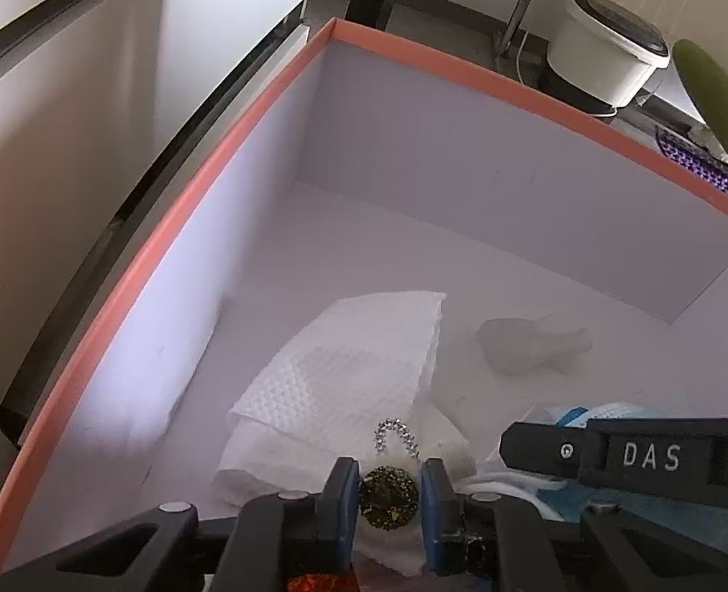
The point at (523,235) lies at roughly 34.7 cm from the camera.
In this image, the depth of the point at (468,411) is roughly 27.7 cm.
Measured from the camera, the point at (301,199) is 34.2 cm away.
The point at (242,221) lies at roughly 25.2 cm from the camera.
Looking at the point at (572,29) and the point at (712,205), what sits nearer the lens is the point at (712,205).
The point at (572,29) and the point at (523,235) are 120.7 cm apart.
